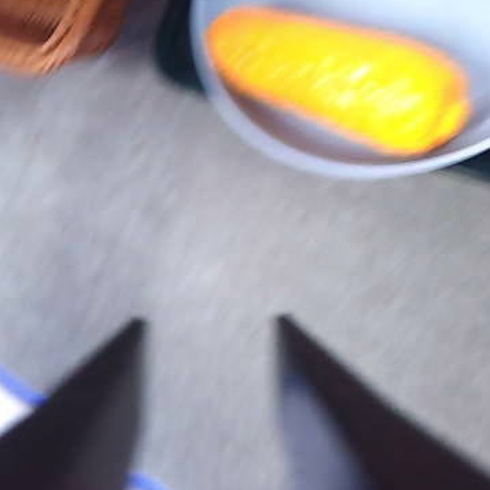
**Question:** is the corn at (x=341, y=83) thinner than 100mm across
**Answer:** yes

